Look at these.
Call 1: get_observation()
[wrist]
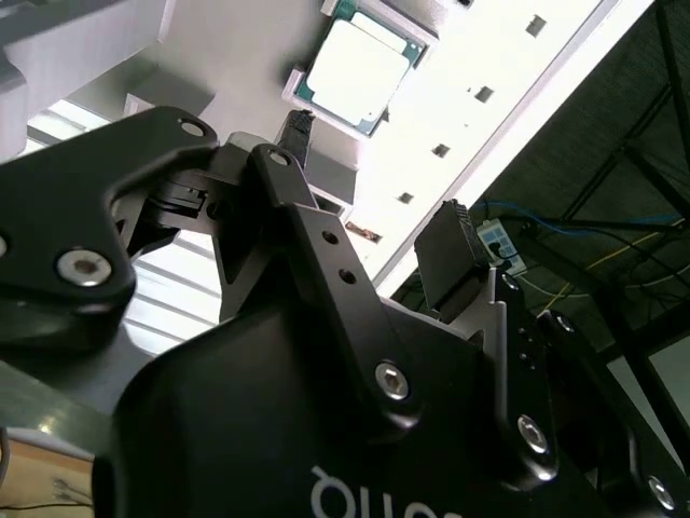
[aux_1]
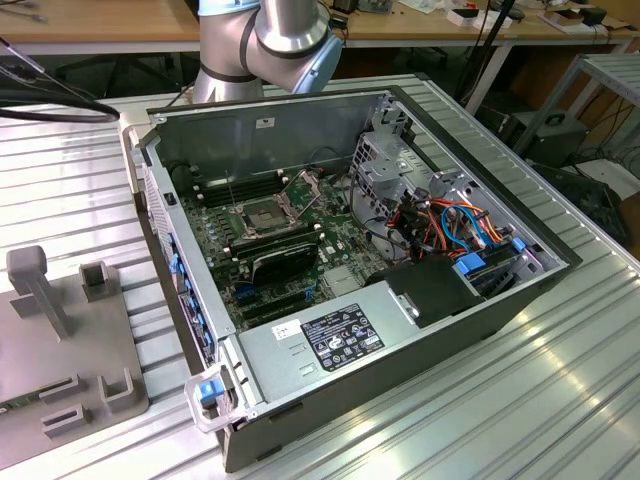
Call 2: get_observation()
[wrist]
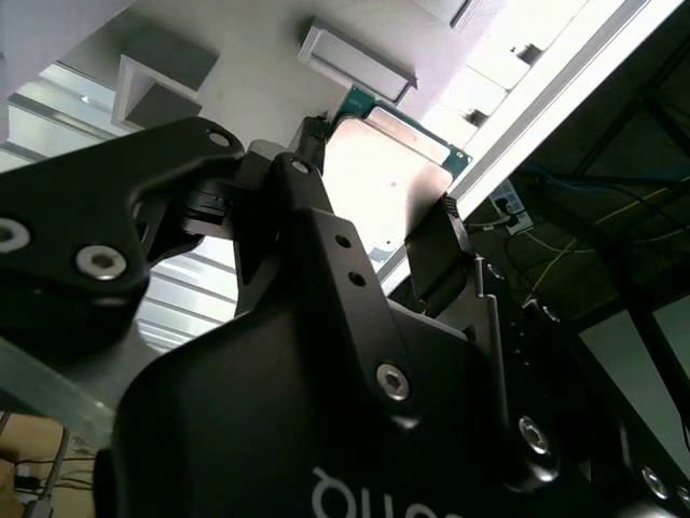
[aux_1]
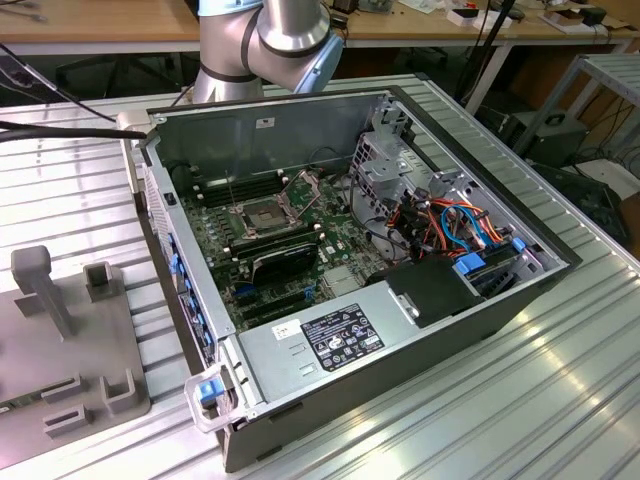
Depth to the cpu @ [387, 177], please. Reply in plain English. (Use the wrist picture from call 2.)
Looking through the camera, the cpu @ [387, 177] is about 14.5 cm away.
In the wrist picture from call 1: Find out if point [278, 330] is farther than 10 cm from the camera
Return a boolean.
False
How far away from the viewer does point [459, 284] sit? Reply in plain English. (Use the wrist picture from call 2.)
The z-distance from the camera to point [459, 284] is 12.9 cm.
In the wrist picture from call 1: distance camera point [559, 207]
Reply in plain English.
Relative to the camera, point [559, 207] sits at a depth of 120.9 cm.
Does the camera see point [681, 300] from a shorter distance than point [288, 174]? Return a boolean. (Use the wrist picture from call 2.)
False
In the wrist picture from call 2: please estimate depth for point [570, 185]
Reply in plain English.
Along the camera's viewing axis, point [570, 185] is 116.7 cm out.
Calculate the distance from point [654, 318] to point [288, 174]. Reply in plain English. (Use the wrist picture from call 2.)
Point [288, 174] lies at a distance from point [654, 318] of about 130.5 cm.
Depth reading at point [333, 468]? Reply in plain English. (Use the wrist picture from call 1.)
From where the picture was taken, point [333, 468] is about 6.1 cm away.
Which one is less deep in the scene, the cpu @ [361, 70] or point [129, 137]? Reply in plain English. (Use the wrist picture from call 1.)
In the comparison between the cpu @ [361, 70] and point [129, 137], the closer to the camera is point [129, 137].
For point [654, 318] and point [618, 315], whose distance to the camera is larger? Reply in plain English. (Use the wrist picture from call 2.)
For point [654, 318] versus point [618, 315], the deeper object is point [618, 315].
